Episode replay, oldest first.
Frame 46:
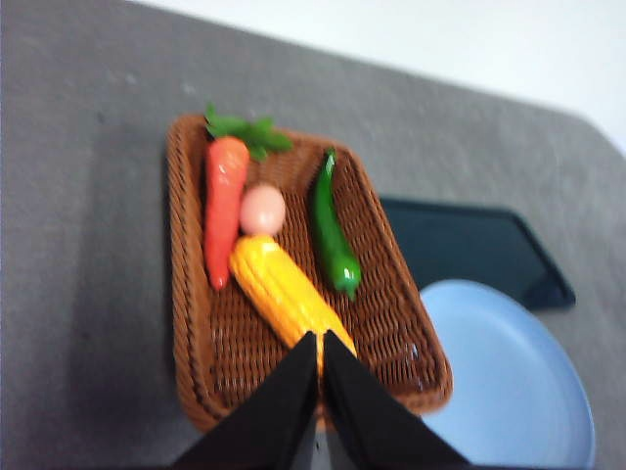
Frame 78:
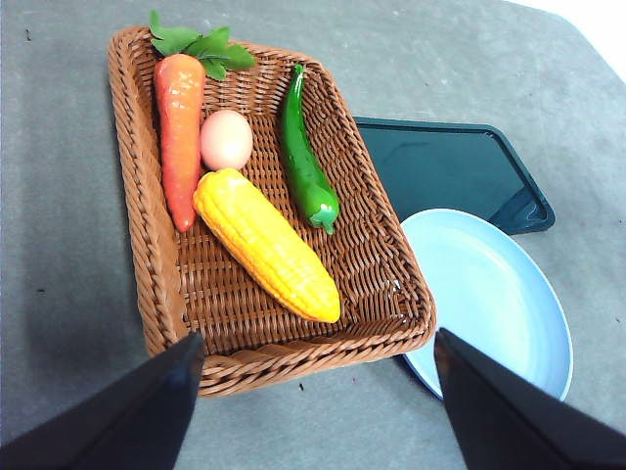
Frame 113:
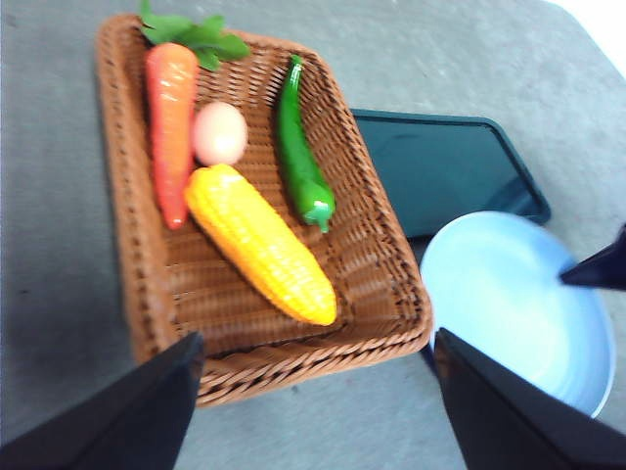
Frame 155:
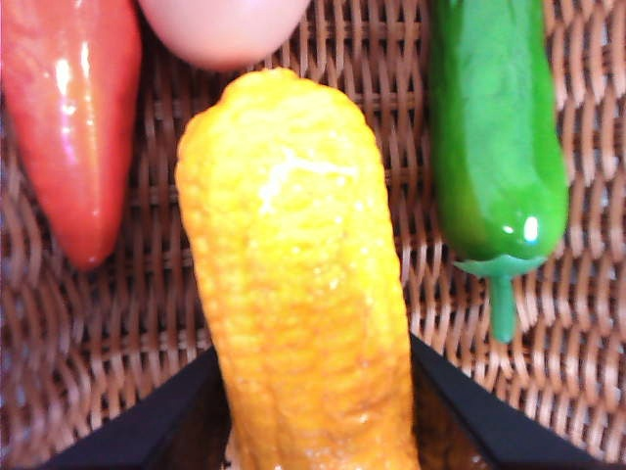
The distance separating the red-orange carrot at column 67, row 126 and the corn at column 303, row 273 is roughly 7.0 centimetres.
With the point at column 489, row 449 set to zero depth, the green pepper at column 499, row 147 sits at 4.4 centimetres.
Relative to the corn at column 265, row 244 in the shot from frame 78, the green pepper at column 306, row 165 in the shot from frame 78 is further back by 8.1 centimetres.
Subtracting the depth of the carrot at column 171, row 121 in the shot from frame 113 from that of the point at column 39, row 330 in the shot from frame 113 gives -5.7 centimetres.
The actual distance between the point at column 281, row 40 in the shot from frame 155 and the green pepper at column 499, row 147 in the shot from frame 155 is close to 6.2 centimetres.
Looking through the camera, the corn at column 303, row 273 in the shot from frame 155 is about 7.9 centimetres away.
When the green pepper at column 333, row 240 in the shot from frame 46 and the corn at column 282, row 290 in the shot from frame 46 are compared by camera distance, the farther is the green pepper.
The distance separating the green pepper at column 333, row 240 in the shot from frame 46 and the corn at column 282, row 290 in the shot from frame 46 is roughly 9.7 centimetres.
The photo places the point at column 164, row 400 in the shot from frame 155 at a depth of 8.5 centimetres.
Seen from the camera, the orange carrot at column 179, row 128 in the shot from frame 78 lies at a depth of 33.8 centimetres.
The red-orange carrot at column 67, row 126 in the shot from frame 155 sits 10.5 centimetres from the camera.
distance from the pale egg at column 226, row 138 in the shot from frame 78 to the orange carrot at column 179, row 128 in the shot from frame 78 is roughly 3.6 centimetres
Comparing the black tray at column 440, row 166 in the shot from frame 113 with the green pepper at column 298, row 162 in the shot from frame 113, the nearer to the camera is the green pepper.
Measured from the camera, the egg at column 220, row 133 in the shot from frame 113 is 34.2 centimetres away.
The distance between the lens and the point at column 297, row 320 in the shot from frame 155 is 8.0 centimetres.
